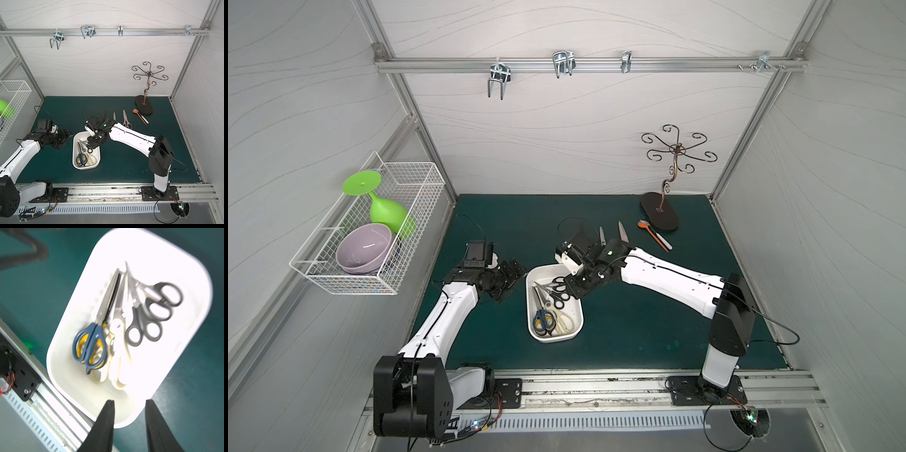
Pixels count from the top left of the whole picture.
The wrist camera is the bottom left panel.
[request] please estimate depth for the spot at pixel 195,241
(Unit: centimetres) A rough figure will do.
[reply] ~19 cm.
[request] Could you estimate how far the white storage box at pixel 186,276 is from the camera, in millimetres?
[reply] ~178 mm.
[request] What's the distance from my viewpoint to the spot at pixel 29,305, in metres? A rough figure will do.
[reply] ~0.30 m.
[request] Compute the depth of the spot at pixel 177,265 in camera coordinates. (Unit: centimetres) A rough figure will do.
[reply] ~17 cm.
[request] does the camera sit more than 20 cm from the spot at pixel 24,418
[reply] Yes.
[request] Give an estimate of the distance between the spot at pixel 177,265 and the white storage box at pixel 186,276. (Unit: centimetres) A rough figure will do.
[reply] ~2 cm.
